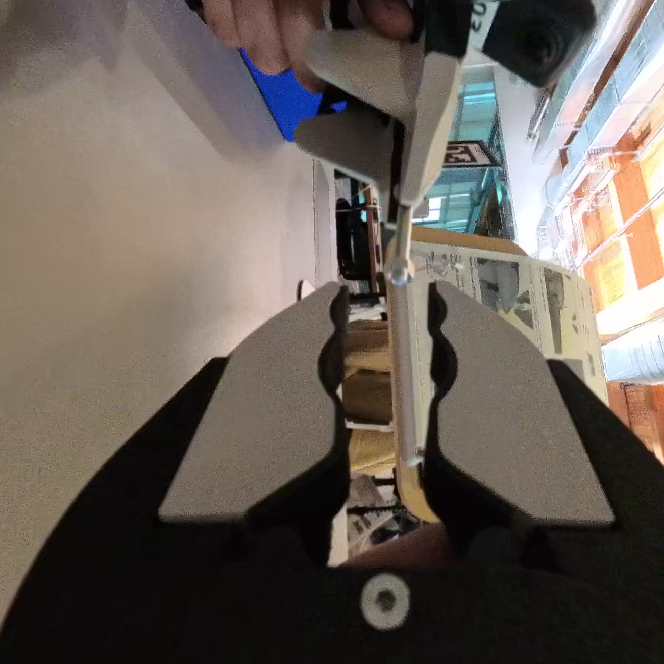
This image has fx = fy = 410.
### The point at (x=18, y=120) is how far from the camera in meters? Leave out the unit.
0.160

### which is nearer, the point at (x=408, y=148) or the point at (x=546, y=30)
point at (x=408, y=148)

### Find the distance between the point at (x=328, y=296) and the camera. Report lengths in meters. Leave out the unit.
0.116

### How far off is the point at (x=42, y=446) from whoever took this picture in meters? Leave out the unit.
0.163

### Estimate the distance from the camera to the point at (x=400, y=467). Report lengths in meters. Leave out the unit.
0.437

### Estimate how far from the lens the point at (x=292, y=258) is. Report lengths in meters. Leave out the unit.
0.494

